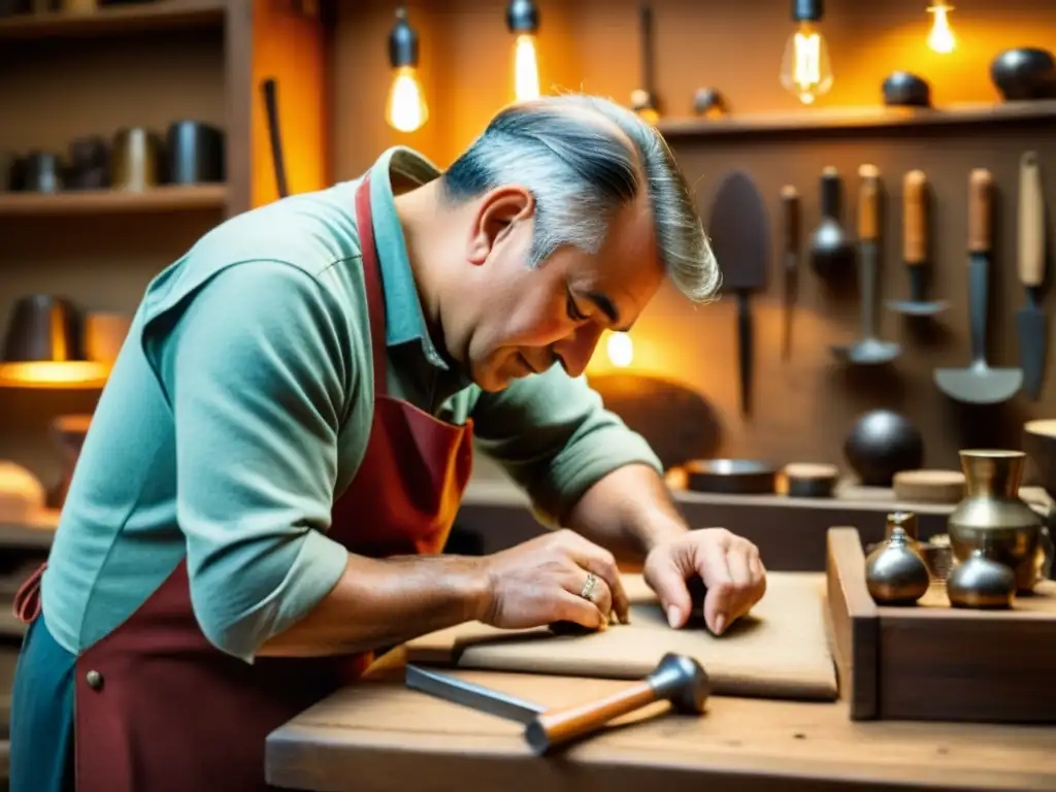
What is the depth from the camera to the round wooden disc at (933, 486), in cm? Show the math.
Edge pixels: (892, 486), (965, 486)
Real size across the line of sight ≈ 15.3 cm
Apparent size = 965 − 892 = 73 px
Focal length ≈ 1210 px
Distance from the camera = focal length × real size / apparent size = 1210 × 15.3 / 73 = 253.6 cm
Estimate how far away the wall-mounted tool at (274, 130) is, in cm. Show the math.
Edge pixels: (267, 78), (281, 198)
Real size across the line of sight ≈ 29.6 cm
Apparent size = √((281 − 267)² + (198 − 78)²) = 121 px
Distance from the camera = focal length × real size / apparent size = 1210 × 29.6 / 121 = 296.0 cm
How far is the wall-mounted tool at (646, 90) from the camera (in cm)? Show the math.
Edge pixels: (640, 0), (650, 121)
Real size across the line of sight ≈ 31.2 cm
Apparent size = √((650 − 640)² + (121 − 0)²) = 121 px
Distance from the camera = focal length × real size / apparent size = 1210 × 31.2 / 121 = 312.0 cm
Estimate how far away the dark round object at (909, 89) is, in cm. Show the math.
Edge pixels: (881, 89), (930, 89)
Real size across the line of sight ≈ 11.4 cm
Apparent size = 930 − 881 = 49 px
Distance from the camera = focal length × real size / apparent size = 1210 × 11.4 / 49 = 281.5 cm
